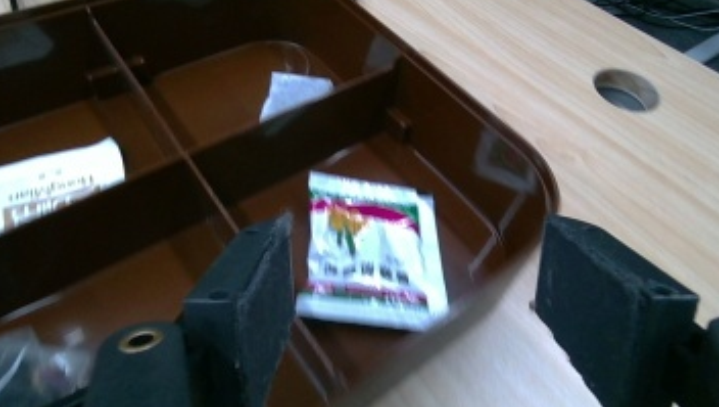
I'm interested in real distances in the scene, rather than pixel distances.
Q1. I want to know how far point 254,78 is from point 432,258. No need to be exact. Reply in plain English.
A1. I get 18 centimeters.

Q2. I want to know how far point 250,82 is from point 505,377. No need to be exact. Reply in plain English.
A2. I get 24 centimeters.

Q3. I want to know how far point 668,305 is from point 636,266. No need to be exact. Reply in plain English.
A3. I get 1 centimeter.

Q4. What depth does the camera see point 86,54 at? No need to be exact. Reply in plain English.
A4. The depth is 27 centimeters.

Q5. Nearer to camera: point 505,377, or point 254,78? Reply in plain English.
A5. Point 505,377 is in front.

